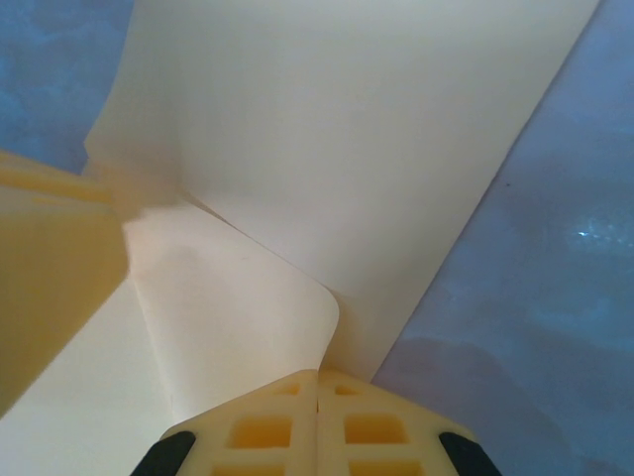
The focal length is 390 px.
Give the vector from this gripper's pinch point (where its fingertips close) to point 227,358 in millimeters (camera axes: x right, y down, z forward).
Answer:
(-24, -5, 8)

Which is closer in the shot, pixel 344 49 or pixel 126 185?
pixel 344 49

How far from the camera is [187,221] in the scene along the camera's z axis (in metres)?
0.099

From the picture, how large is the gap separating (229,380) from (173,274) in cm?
3.2

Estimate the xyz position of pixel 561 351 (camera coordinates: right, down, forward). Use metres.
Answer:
(0.046, 0.021, 0.073)

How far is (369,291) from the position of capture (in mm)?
84

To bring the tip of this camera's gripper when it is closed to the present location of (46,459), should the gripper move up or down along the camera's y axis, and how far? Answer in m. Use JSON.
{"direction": "down", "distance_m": 0.043}

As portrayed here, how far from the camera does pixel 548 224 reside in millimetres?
70

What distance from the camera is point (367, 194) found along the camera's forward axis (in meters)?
0.081

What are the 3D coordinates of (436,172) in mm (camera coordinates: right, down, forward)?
(23, -14, 76)

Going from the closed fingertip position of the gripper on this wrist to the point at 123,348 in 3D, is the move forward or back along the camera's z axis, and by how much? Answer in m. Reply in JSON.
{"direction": "forward", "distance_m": 0.021}

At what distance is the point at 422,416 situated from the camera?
0.224 ft

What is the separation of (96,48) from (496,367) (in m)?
0.122

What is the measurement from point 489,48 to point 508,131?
1.5cm

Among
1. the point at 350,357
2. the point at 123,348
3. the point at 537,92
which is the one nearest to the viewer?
the point at 537,92

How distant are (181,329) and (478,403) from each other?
75 mm

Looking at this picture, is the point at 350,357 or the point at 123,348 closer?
the point at 350,357

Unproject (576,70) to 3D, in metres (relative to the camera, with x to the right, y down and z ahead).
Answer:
(0.044, -0.029, 0.065)

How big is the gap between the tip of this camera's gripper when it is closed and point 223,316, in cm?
3.0

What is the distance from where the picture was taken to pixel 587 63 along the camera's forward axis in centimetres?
6.4

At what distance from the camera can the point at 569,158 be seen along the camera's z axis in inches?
2.65

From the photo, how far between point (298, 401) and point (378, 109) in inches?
2.31

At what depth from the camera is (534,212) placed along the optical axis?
71mm

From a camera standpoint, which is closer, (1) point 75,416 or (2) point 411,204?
(2) point 411,204

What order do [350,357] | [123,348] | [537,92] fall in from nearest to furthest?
[537,92] < [350,357] < [123,348]

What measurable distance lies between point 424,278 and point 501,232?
1.7cm

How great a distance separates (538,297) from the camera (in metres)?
0.073
